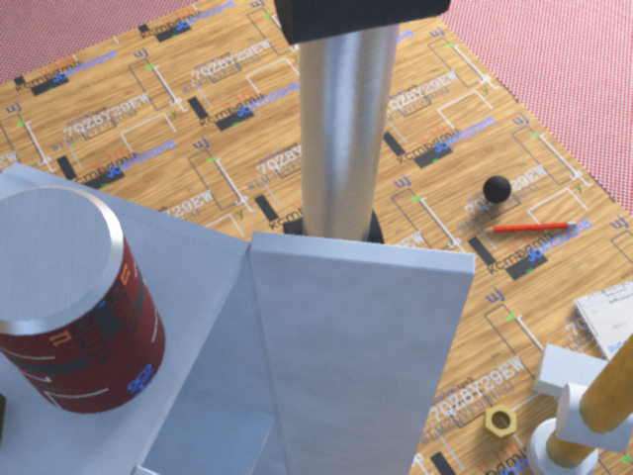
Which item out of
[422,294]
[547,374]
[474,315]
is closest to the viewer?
[422,294]

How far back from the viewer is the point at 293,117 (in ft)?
4.22

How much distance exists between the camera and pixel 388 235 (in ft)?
3.83

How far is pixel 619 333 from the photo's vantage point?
106.9cm

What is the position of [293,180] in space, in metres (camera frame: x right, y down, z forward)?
(-0.036, -0.089, 1.222)

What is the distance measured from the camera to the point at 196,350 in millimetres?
433

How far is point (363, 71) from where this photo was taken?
0.59 meters

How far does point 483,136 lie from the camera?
4.133 feet

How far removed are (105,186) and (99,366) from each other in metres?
0.90

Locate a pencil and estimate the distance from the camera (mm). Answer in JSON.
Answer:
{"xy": [531, 227], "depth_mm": 1159}

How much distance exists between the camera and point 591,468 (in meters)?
0.95

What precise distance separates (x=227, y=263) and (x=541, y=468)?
653mm

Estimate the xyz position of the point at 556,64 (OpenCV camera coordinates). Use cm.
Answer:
(73.8, -53.1, 240.6)

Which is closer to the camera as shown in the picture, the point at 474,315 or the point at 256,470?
the point at 256,470

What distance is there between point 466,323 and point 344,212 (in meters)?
0.37

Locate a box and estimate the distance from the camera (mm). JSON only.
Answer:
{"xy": [565, 370], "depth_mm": 1014}

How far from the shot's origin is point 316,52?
583 millimetres

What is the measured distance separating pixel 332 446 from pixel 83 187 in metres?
0.42

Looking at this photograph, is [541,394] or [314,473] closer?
[314,473]
